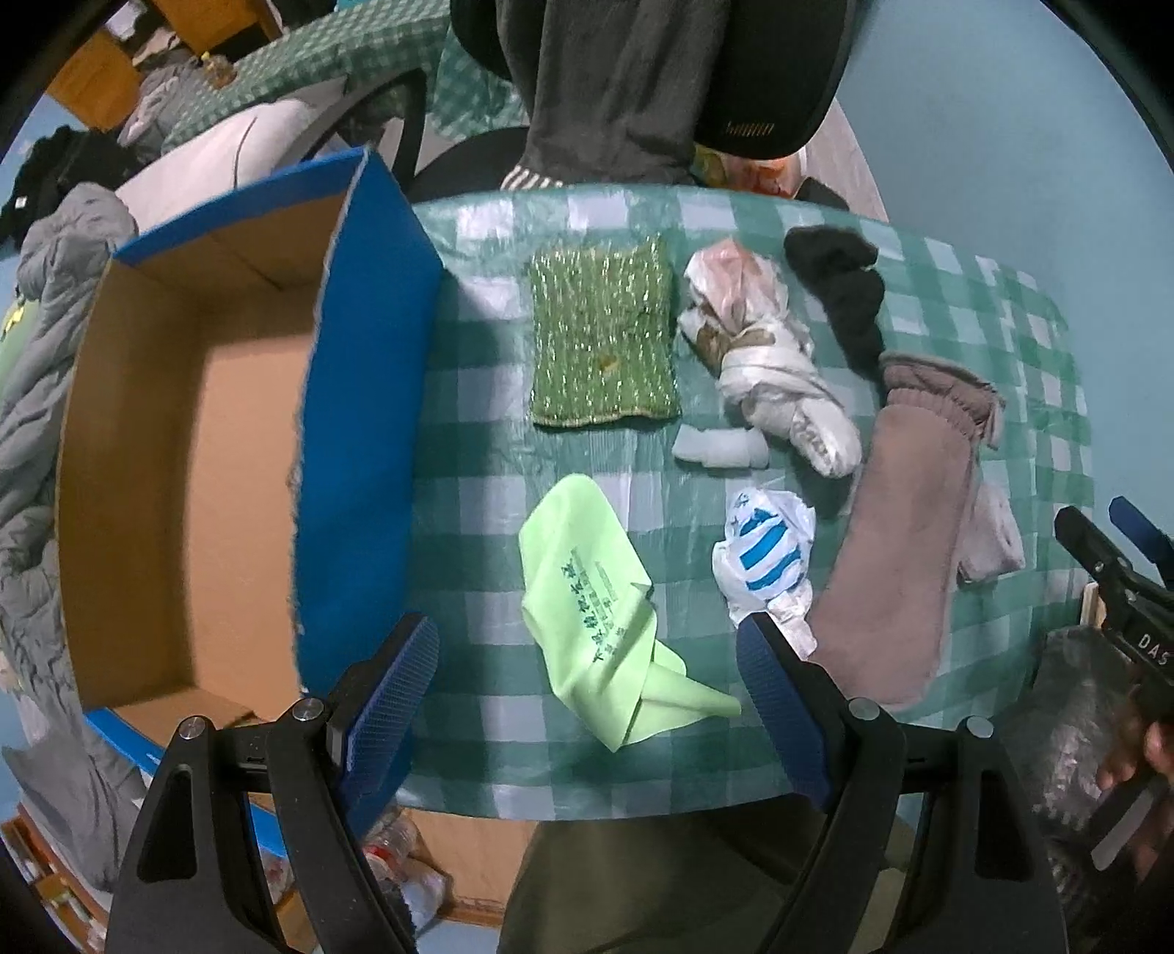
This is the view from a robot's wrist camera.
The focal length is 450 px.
**From the camera's viewpoint, would 'go left of the green pouch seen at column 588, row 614' be a good hint for finding the brown fleece mitt?**
No.

**Of the green pouch or the brown fleece mitt, which would a right-moving sweep hit last?**
The brown fleece mitt.

**Is the cardboard box seen at column 234, row 475 closest to the left or right edge of the photo?**
Left.

